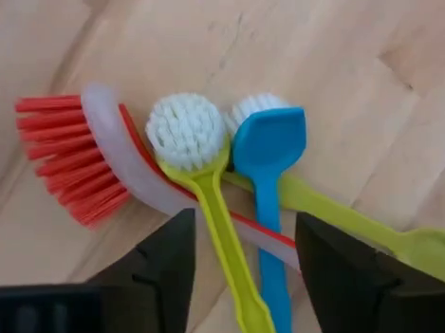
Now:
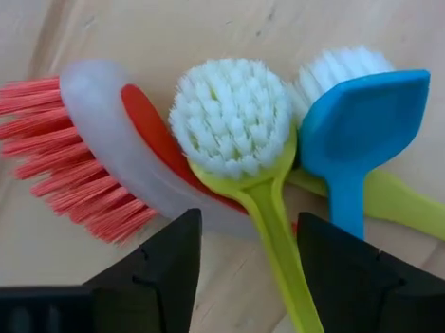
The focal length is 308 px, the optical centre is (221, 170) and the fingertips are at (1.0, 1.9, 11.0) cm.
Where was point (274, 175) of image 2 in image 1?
[213, 169]
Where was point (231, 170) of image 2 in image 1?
[184, 163]
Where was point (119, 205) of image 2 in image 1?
[101, 188]
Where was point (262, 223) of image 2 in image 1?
[206, 205]
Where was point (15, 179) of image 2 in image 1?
[26, 167]
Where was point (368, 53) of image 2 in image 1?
[272, 96]
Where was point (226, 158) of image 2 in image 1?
[181, 154]
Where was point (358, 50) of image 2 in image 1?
[267, 94]
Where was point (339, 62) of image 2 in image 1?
[255, 100]
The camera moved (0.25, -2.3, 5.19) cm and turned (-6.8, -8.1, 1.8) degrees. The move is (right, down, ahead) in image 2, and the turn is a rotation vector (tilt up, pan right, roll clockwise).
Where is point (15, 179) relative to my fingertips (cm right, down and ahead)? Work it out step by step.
In image 1: (26, 167)
Lens distortion: small
Without the rotation = (26, 167) rotated by (6.8, 8.1, -1.8) degrees = (81, 137)
Parallax in x = 81 - 15 = 66 px
Pixels from centre = 81 - 221 = -140 px
Depth = (focal length · move right - pixels from centre · move ahead) / parallax = (308 · 0.25 - (-140) · 5.19) / 66 = (77 - (-726.6)) / 66 = 803.6 / 66 = 12.2 cm
Right of the camera = (x - centre x) · depth / focal length = (15 - 221) · 12.2 / 308 = -8.2 cm
Down from the camera = (y - centre y) · depth / focal length = (179 - 170) · 12.2 / 308 = 0.4 cm
From the fingertips = (right, down, depth) - fingertips = (-8.2, 0.4, 12.2) - (1.0, 1.9, 11.0) = (-9.2, -1.5, 1.2) cm
Between the fingers? no
